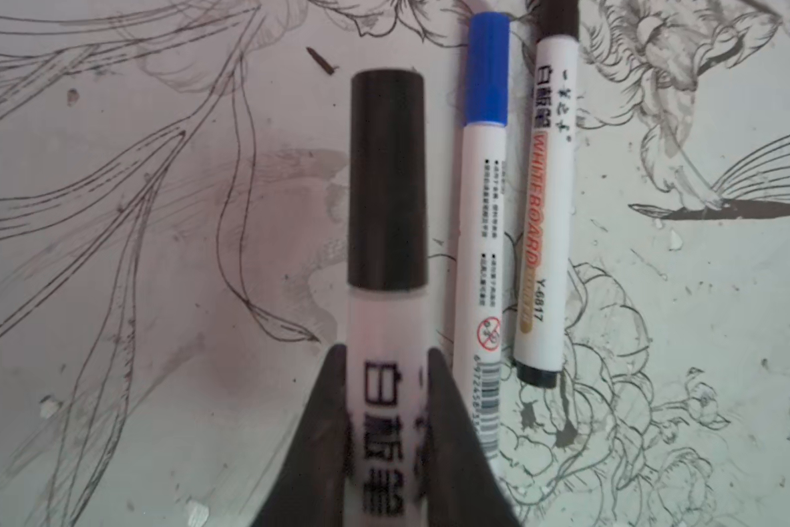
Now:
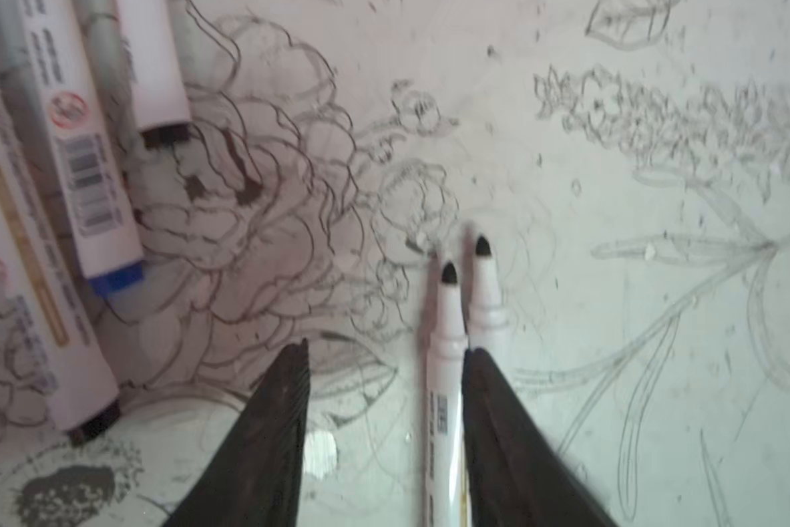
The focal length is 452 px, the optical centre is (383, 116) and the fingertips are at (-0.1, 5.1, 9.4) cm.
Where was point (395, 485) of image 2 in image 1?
out of view
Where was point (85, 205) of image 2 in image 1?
[484, 429]
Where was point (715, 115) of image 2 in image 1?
out of view
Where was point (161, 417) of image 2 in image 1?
out of view
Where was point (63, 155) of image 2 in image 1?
[477, 374]
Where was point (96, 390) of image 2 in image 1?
out of view
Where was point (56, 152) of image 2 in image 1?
[470, 367]
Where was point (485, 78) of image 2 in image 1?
[756, 387]
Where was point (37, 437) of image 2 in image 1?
out of view
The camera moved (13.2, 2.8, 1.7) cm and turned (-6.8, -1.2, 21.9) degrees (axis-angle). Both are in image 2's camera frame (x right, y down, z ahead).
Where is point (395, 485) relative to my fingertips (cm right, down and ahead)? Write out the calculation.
Same point in image 1: out of view, so can't triangulate
Depth ~ 13.6 cm
Right of the camera ~ 0.4 cm
Down from the camera ~ 10.4 cm
Offset = (right, down, depth) - fingertips = (0.4, 10.4, 13.6) - (-0.1, 5.1, 9.4) = (0.5, 5.3, 4.2) cm
Between the fingers? no
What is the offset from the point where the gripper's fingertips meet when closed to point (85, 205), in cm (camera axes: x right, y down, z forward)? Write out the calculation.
Same point in image 1: (484, 429)
Lens distortion: small
Without the rotation = (484, 429) rotated by (6.8, 1.2, -21.9) degrees = (581, 302)
Parallax in x = 581 - 85 = 496 px
Pixels from centre = 581 - 383 = 198 px
Depth = (focal length * move right - pixels from centre * move ahead) / parallax = (452 * 13.2 - 198 * 1.7) / 496 = (5966.4 - 336.6) / 496 = 5629.8 / 496 = 11.4 cm
Right of the camera = (x - centre x) * depth / focal length = (85 - 383) * 11.4 / 452 = -7.5 cm
Down from the camera = (y - centre y) * depth / focal length = (205 - 116) * 11.4 / 452 = 2.2 cm
Offset = (right, down, depth) - fingertips = (-7.5, 2.2, 11.4) - (-0.1, 5.1, 9.4) = (-7.4, -2.9, 2.0) cm
Between the fingers? no
